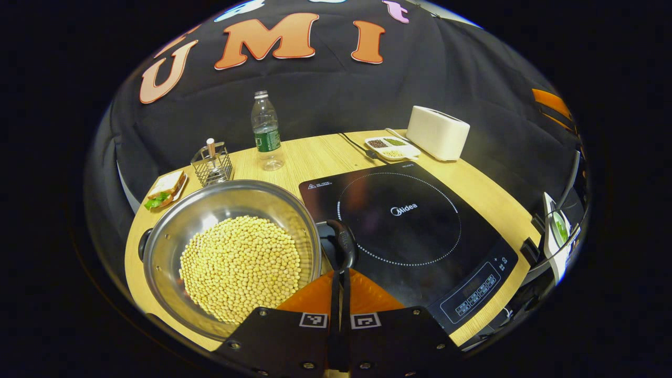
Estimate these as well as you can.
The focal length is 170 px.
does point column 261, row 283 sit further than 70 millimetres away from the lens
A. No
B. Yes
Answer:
B.
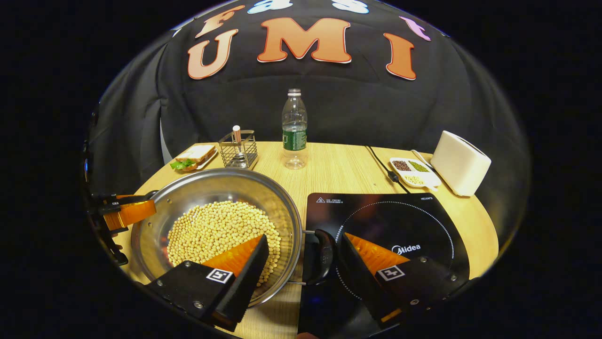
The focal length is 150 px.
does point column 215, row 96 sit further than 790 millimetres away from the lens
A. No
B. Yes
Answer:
A.
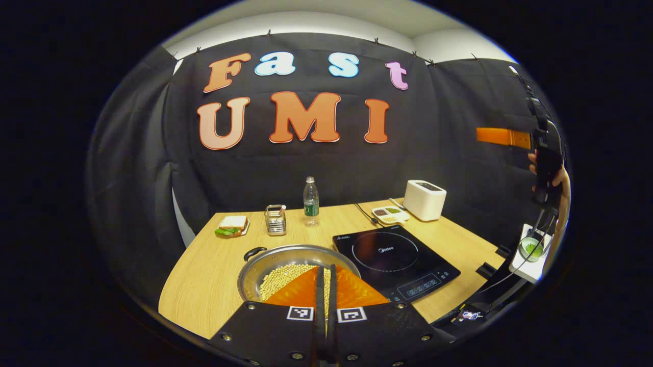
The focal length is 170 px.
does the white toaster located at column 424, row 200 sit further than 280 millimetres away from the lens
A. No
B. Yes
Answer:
B.
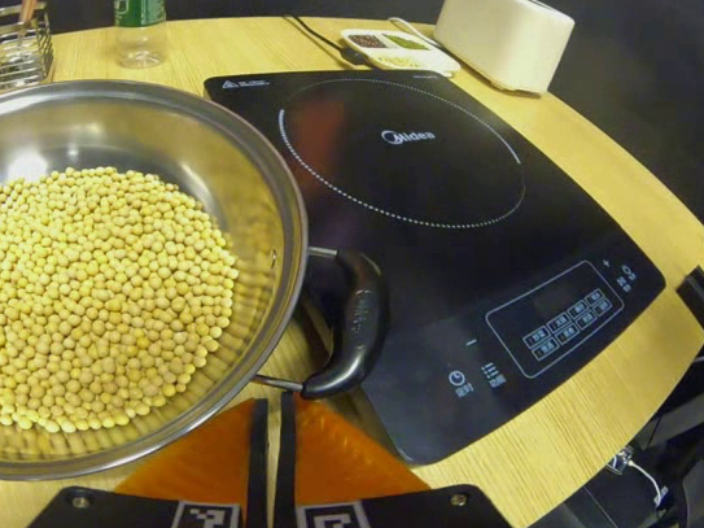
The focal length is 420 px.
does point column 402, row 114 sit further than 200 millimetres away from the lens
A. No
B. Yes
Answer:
B.
